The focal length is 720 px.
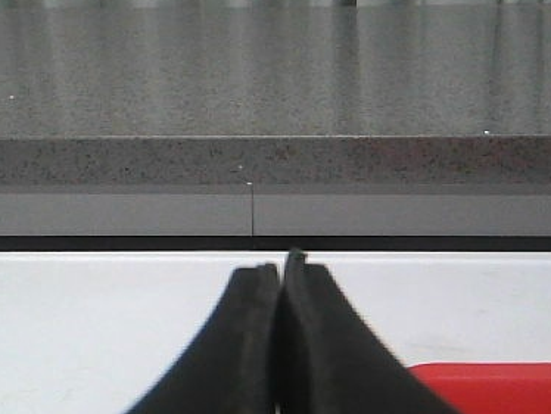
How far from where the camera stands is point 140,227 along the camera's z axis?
1.925 ft

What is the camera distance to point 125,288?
53.3 cm

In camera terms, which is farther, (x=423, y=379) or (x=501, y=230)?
(x=501, y=230)

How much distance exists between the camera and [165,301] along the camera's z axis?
0.516m

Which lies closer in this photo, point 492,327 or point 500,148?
point 492,327

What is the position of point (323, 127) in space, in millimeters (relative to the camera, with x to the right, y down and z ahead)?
(37, -62, 556)

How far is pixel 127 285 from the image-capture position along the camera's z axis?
53.7 centimetres

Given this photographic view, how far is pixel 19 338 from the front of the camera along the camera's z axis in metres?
0.481

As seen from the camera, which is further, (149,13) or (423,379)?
(149,13)

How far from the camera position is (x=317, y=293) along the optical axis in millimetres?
111

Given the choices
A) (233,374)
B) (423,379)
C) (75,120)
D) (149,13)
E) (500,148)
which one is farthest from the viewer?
(149,13)

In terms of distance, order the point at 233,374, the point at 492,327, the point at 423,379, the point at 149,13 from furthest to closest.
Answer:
the point at 149,13
the point at 492,327
the point at 423,379
the point at 233,374

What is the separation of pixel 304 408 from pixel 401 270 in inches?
18.51

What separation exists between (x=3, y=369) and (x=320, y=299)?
0.393 m

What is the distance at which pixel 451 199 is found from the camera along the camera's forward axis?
22.23 inches

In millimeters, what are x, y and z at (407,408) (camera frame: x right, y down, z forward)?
(14, 21, 78)

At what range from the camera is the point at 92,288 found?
53.4 centimetres

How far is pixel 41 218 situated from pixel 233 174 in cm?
16.1

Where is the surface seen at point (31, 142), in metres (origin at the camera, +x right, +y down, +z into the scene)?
(-0.186, -0.050, 0.551)

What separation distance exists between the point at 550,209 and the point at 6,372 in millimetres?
405

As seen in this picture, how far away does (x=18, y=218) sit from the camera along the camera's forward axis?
585mm

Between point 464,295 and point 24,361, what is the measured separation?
11.65 inches

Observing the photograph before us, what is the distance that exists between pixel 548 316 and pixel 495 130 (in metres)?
0.140
